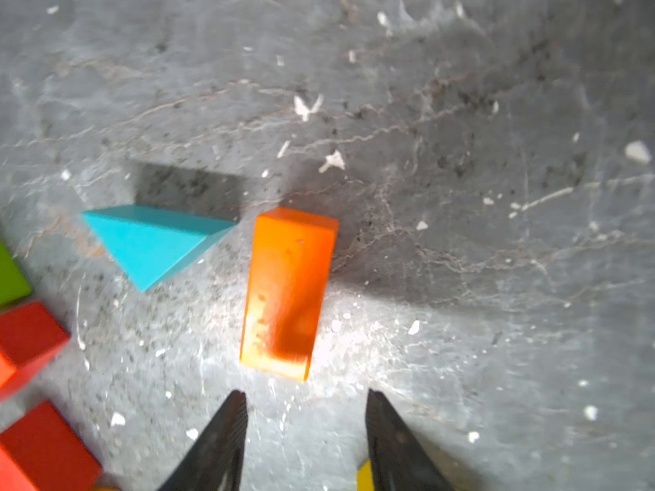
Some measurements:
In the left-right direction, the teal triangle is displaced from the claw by 62 mm left.
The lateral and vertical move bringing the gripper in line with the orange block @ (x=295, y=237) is 7 mm left and 47 mm up.
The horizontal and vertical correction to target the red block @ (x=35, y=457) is 165 mm left and 90 mm down.
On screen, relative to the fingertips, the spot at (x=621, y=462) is lower.
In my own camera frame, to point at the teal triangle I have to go up.
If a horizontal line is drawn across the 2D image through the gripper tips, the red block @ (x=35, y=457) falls below it.
